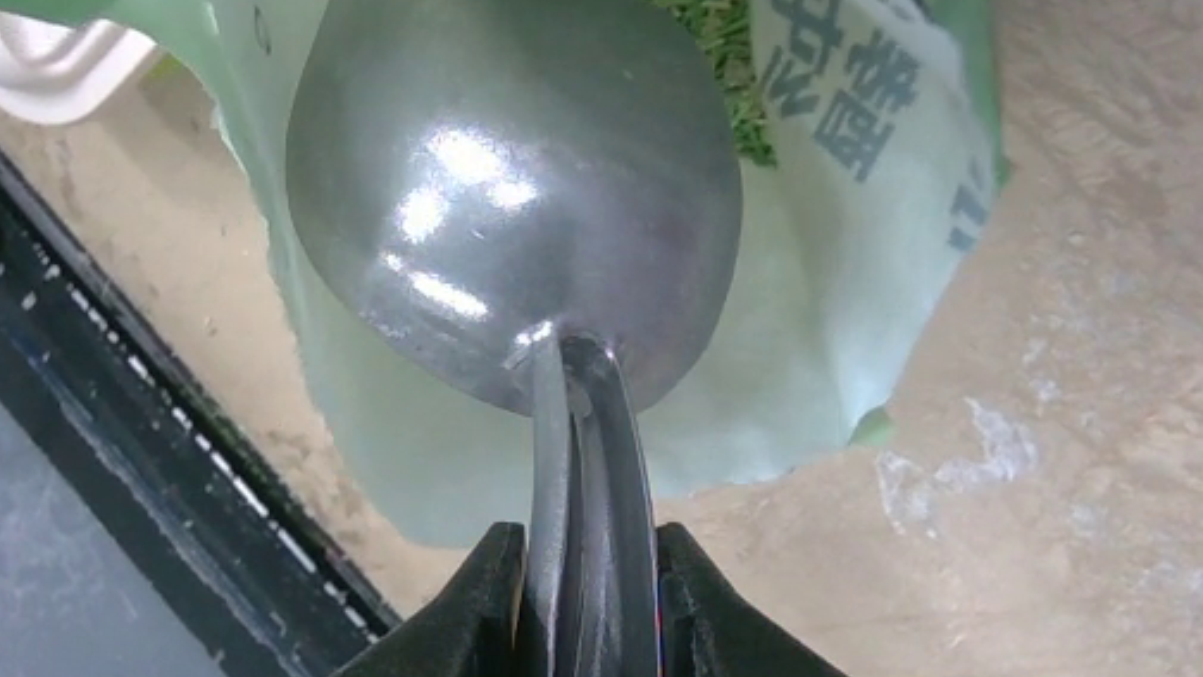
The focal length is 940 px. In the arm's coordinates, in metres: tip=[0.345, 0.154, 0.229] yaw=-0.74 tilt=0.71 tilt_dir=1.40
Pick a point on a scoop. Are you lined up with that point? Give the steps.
Scoop: pixel (515, 175)
Going straight down, the gripper lands at: (851, 314)
Error right in the picture ≈ -0.009 m
Error up in the picture ≈ 0.056 m
Picture right, in the arm's axes = (cos(yaw), sin(yaw)) = (cos(-0.74), sin(-0.74)) = (0.738, -0.674)
Picture up, in the arm's axes = (-sin(yaw), cos(yaw)) = (0.674, 0.738)
Move = error right × picture right + error up × picture up = -0.009 × (0.738, -0.674) + 0.056 × (0.674, 0.738) = (0.031, 0.047) m
New position = tip + move = (0.345, 0.154) + (0.031, 0.047) = (0.376, 0.201) m
Distance to move = √(0.031² + 0.047²) = 0.056 m
Lined up (within 0.02 m)? 0.056 ≥ 0.02, so no
